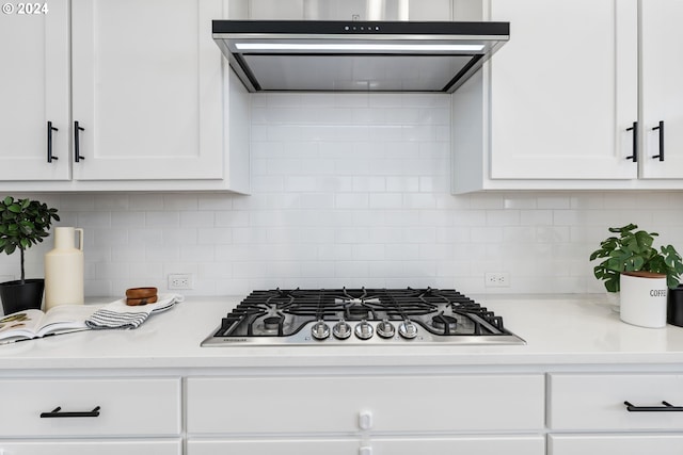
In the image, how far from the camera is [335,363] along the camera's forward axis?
1048mm

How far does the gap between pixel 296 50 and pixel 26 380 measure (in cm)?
128

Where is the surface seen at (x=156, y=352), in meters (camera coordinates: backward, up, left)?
(-1.07, -0.35, 0.51)

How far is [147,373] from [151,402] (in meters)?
0.08

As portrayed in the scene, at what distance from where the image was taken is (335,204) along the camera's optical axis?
1.79m

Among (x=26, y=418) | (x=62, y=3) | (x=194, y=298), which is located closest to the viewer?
(x=26, y=418)

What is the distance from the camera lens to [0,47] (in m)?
1.38

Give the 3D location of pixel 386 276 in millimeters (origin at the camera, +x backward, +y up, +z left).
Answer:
(-1794, -228, -211)

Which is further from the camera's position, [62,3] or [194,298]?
[194,298]

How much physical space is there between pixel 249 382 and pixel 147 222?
41.3 inches

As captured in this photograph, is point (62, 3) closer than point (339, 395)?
No

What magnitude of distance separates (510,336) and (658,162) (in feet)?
3.00

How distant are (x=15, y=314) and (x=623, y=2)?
243 centimetres

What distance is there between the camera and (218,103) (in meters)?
1.39

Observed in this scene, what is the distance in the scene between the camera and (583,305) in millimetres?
1602

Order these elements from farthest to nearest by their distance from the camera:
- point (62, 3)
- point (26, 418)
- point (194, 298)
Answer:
point (194, 298), point (62, 3), point (26, 418)

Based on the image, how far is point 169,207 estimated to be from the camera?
1766 millimetres

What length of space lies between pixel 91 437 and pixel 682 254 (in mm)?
2440

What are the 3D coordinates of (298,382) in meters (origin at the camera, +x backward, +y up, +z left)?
(-1.06, -0.43, 0.12)

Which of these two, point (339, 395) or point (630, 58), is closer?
point (339, 395)

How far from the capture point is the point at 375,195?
179 cm

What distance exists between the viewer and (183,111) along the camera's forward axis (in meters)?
1.39

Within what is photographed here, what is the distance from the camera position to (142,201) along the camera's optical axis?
69.3 inches
